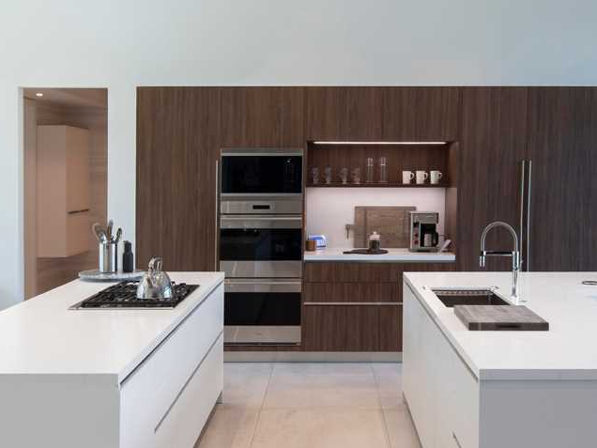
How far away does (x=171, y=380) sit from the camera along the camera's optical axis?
4.15 metres

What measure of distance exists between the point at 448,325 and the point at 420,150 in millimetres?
4489

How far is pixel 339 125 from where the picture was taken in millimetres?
7933

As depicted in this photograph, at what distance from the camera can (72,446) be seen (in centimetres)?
305

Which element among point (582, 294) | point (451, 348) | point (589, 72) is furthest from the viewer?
point (589, 72)

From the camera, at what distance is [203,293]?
529cm

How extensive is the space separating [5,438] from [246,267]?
498cm

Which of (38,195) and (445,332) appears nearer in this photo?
(445,332)

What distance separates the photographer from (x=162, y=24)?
824 centimetres

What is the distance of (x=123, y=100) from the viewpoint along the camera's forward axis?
8.23 meters

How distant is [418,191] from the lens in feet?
27.4

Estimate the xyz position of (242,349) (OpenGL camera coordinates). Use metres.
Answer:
(-0.43, -1.02, -8.10)

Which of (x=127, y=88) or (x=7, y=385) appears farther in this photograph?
(x=127, y=88)

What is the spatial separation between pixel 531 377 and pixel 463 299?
6.92ft

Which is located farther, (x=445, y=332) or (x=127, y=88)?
(x=127, y=88)

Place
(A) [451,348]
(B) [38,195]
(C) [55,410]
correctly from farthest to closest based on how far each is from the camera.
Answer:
1. (B) [38,195]
2. (A) [451,348]
3. (C) [55,410]

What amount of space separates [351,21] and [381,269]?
200 centimetres

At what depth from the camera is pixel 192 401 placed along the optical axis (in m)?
4.86

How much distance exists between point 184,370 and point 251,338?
11.6 feet

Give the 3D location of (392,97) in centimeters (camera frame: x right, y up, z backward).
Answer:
(76, 100, -788)

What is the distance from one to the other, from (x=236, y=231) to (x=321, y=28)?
1764 millimetres

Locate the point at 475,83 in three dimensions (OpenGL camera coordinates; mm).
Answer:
(1430, 1132, -7937)

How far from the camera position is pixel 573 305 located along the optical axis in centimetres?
461
